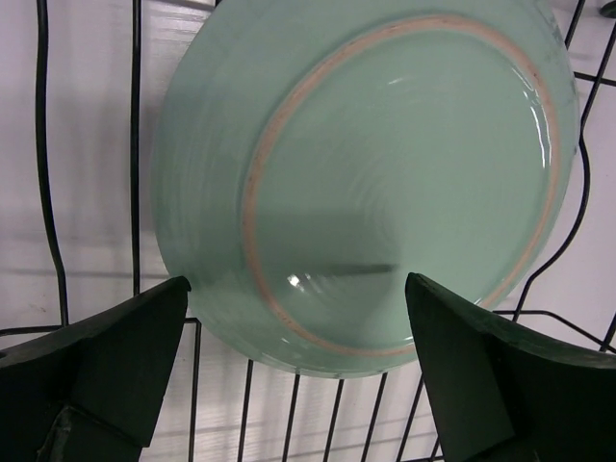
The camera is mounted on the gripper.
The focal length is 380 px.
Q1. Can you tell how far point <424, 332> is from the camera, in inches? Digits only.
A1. 5.0

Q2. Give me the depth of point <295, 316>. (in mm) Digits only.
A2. 155

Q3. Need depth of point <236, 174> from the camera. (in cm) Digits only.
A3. 13.0

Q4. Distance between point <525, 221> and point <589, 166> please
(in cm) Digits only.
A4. 10.1

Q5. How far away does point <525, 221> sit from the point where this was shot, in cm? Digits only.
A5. 17.9

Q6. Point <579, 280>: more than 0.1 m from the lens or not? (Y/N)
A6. Y

